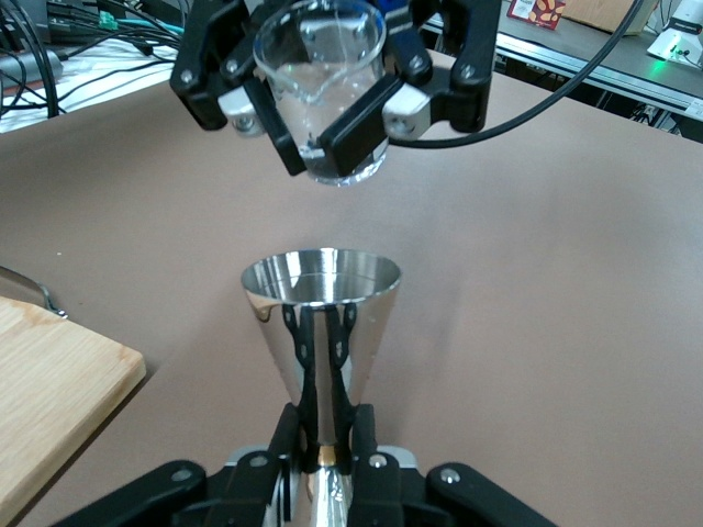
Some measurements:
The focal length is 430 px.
The spot at pixel 667,220 sits 59.5 cm from the camera.
The spot at pixel 595,267 and the spot at pixel 170,142 are 48.2 cm apart.
Along the camera's viewing axis, the spot at pixel 170,142 is 46.4 cm out.
A string stretched from the spot at pixel 667,220 to the spot at pixel 87,468 would measure 71.1 cm.
The spot at pixel 595,267 sits 45.8 cm from the camera.
From where the picture was taken, the spot at pixel 87,468 is about 21.2 cm away.
Between the spot at pixel 333,296 and the spot at pixel 89,167, the greater distance from the camera belongs to the spot at pixel 89,167.
The z-distance from the camera to the spot at pixel 146,122 is 48.5 cm.
